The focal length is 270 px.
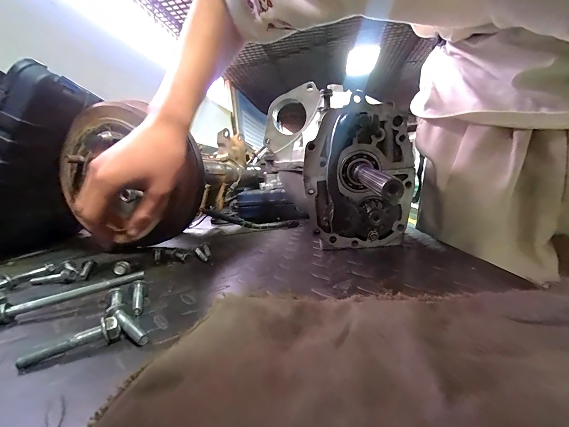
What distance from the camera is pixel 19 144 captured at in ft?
1.277

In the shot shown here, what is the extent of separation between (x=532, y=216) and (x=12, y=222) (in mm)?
805

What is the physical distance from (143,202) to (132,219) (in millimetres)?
25

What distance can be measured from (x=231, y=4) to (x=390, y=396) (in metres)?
0.400

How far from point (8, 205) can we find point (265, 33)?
470mm

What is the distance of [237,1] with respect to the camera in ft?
1.082

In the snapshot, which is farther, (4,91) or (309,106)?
(309,106)

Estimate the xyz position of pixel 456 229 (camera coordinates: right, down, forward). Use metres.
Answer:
(0.233, 0.022, 0.365)

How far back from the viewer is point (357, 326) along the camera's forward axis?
0.476ft

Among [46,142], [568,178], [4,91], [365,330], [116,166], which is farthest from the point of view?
[46,142]

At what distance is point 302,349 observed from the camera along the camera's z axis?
0.436 ft

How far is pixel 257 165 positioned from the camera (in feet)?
3.294

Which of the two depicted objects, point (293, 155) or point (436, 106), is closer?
point (436, 106)

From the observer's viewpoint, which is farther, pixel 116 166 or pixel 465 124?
pixel 465 124

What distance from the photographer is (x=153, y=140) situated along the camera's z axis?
0.297m

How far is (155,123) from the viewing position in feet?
0.983

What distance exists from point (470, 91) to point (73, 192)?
610mm

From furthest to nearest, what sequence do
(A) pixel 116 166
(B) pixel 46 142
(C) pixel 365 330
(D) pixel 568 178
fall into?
(B) pixel 46 142
(D) pixel 568 178
(A) pixel 116 166
(C) pixel 365 330

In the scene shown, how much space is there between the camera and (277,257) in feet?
1.156

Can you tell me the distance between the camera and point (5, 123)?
36.8cm

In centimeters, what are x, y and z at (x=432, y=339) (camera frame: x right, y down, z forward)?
(6.9, 5.9, 12.5)

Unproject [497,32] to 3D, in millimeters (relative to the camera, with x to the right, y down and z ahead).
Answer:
(271, -229, 343)

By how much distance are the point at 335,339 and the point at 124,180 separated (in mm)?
255
